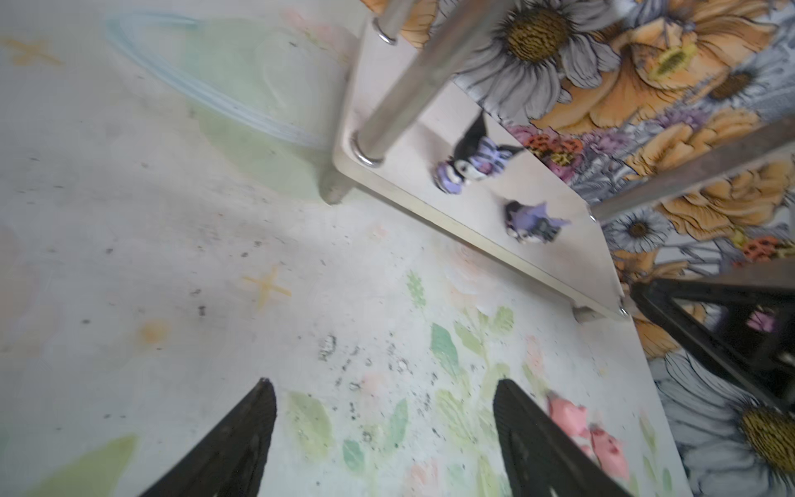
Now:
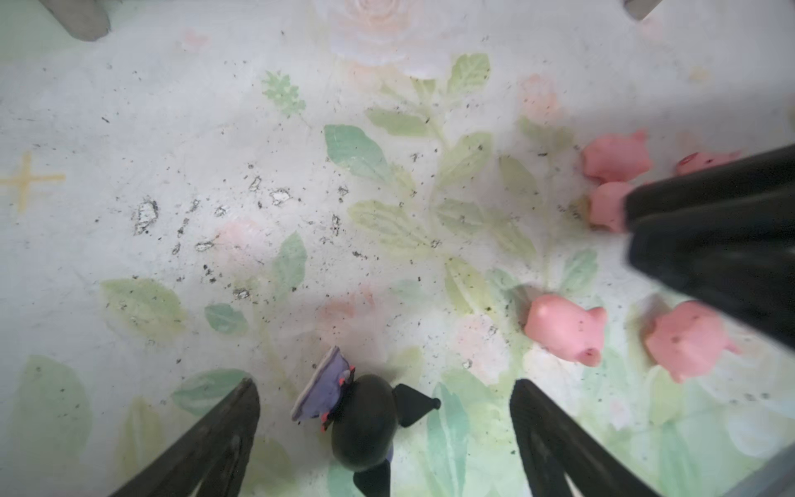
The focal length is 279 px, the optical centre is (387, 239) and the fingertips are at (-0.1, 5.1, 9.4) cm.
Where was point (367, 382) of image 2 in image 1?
out of view
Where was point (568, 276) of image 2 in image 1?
out of view
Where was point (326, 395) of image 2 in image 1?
out of view
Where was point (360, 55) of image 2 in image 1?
[456, 282]
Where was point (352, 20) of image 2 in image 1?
[455, 257]
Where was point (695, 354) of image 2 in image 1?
out of view
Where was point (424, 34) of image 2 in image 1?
[487, 283]
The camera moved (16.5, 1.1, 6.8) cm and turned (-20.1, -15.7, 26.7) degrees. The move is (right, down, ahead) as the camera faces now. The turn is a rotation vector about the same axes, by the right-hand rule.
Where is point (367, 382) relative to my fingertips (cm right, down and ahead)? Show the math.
Same point in image 1: out of view, so can't triangulate
Estimated depth ≈ 13.2 cm
Right of the camera ≈ -1.0 cm
Down from the camera ≈ 6.3 cm
From the fingertips = (right, down, depth) − fingertips = (-1.0, 6.3, 13.2) − (-0.1, 5.1, 9.4) = (-0.9, 1.2, 3.8) cm
Would the fingertips close on that exact spot? no
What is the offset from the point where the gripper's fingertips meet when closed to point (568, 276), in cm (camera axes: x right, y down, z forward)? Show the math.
Same point in image 1: out of view, so can't triangulate
Estimated depth ≈ 19.4 cm
Right of the camera ≈ 12.6 cm
Down from the camera ≈ 2.4 cm
From the fingertips = (right, down, depth) − fingertips = (12.6, 2.4, 19.4) − (-0.1, 5.1, 9.4) = (12.7, -2.7, 10.0) cm
Would the fingertips close on that exact spot? no
